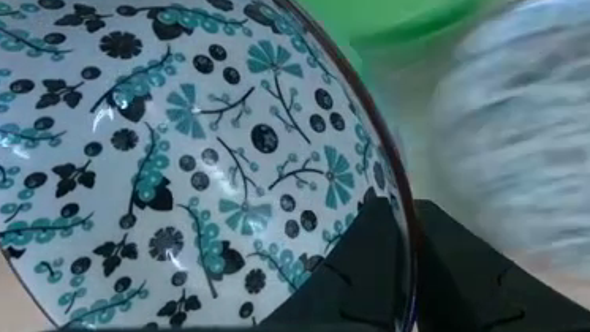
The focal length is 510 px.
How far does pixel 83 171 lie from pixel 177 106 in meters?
0.032

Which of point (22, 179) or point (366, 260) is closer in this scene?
point (366, 260)

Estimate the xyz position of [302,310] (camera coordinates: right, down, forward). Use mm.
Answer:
(1, 17, 64)

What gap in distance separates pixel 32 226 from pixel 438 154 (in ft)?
0.957

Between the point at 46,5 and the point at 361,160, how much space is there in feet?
0.274

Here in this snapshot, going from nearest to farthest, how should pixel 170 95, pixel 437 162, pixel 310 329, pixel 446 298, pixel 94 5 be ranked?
pixel 310 329, pixel 446 298, pixel 94 5, pixel 170 95, pixel 437 162

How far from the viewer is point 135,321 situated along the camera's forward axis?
0.152 metres

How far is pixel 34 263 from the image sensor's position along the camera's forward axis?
0.476 feet

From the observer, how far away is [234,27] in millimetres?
134

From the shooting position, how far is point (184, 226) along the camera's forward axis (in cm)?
15.9

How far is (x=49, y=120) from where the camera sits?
14.5 centimetres

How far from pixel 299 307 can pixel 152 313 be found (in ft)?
0.330

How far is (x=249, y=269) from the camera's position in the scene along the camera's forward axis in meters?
0.156

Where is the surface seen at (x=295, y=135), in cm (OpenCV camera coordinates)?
(0.0, -0.9, 14.3)

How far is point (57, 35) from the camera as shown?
5.26 inches

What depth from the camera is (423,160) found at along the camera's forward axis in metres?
0.379

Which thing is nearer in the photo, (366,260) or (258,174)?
(366,260)

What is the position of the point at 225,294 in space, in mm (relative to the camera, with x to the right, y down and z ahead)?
(-20, 37, 155)

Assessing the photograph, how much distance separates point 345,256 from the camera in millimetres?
79

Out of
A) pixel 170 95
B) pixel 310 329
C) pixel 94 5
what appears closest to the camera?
pixel 310 329

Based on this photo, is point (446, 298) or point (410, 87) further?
point (410, 87)

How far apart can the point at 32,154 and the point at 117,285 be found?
4.3cm

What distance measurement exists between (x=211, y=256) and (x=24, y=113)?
0.207 ft
